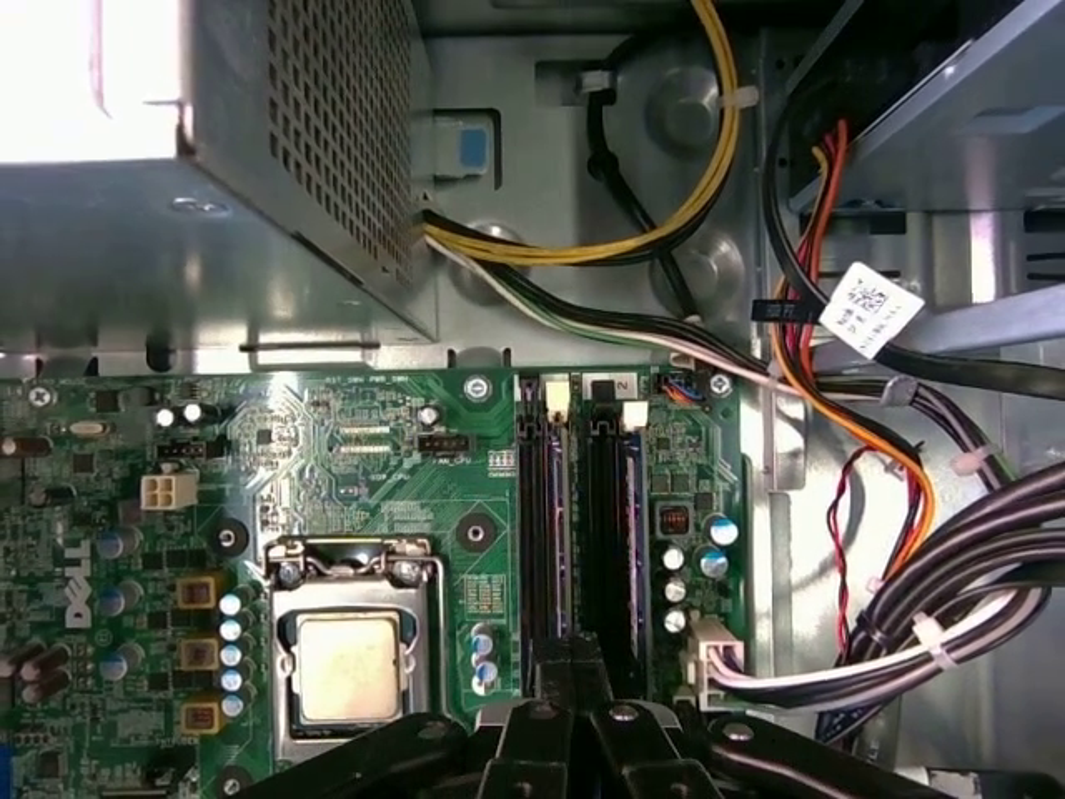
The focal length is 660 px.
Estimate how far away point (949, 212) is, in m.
0.204
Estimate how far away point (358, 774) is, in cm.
8.9
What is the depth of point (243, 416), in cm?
19.9
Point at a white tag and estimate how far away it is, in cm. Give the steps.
Location: (874, 303)
Edges: (835, 289), (899, 332)
Span in the image = sqrt((899 - 835)^2 + (332 - 289)^2) = 77 px
True span ≈ 1.3 cm
Depth = focal length * true span / span in the image = 660 * 1.3 / 77 = 11.1 cm
